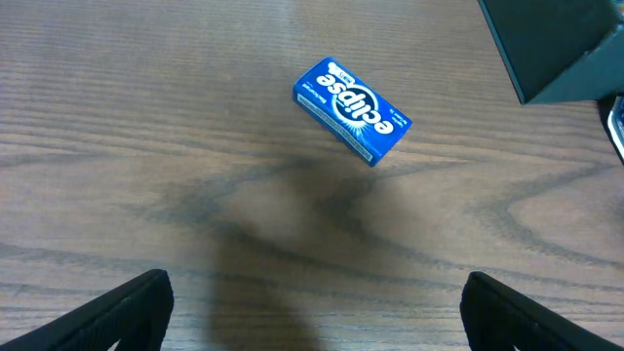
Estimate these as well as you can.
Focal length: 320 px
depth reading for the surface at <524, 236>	0.211 metres
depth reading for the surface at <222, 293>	0.185 metres
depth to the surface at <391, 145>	0.204 metres
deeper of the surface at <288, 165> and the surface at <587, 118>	The surface at <587, 118>
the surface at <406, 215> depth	0.210 metres
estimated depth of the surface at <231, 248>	0.195 metres
